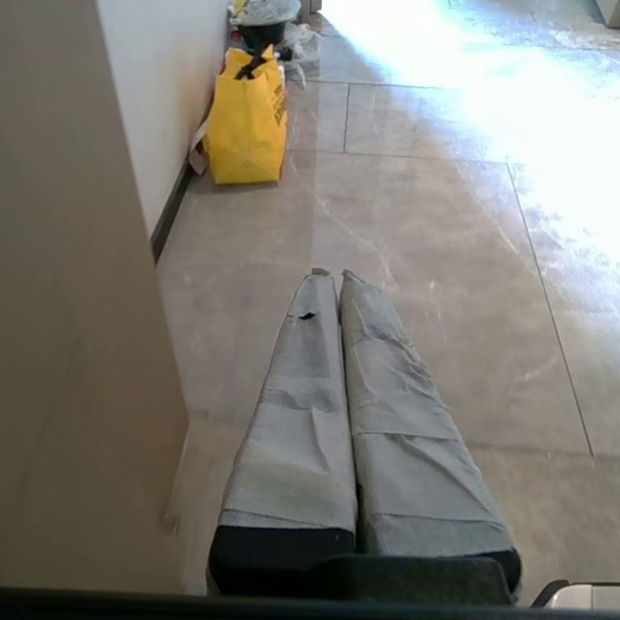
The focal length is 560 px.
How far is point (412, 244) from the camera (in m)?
1.198
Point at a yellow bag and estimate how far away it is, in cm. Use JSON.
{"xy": [245, 123], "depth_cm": 121.6}
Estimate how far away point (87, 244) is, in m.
0.409
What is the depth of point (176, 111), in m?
1.255
